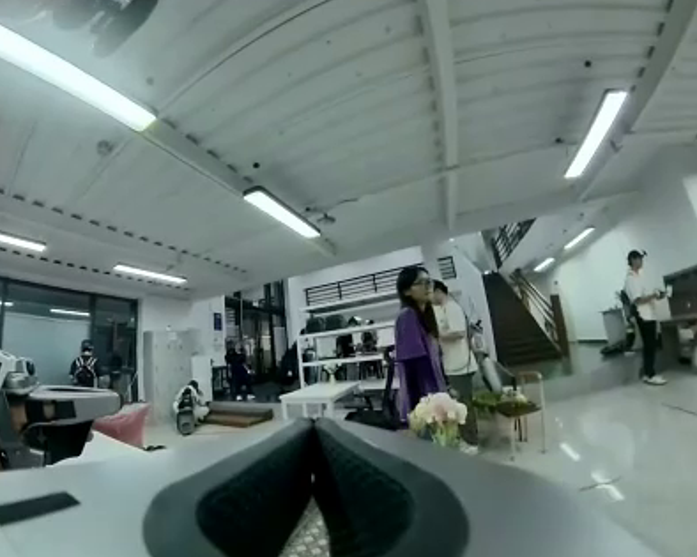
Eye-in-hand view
(1) How much more remote from the camera is the point at (158, 375) than the point at (107, 423)? A rough figure will do.
Solution: about 2.9 m
(2) Depth of the point at (250, 66) from the viewer? A rough figure will do.
Solution: about 1.4 m
(3) From this vantage point, how far off is the point at (220, 214)? A rough figure will do.
Solution: about 2.9 m
(4) Distance of the point at (505, 105) from the lens? A rough figure will do.
Solution: about 1.9 m
(5) What distance separates the point at (220, 214) from the point at (505, 105)? A rough figure will do.
Solution: about 3.1 m
(6) I'd like the distance from the camera to the point at (230, 257). A rough figure will do.
Solution: about 4.2 m
(7) Estimate how far from the lens the point at (340, 174) is. A rough figure will do.
Solution: about 2.7 m
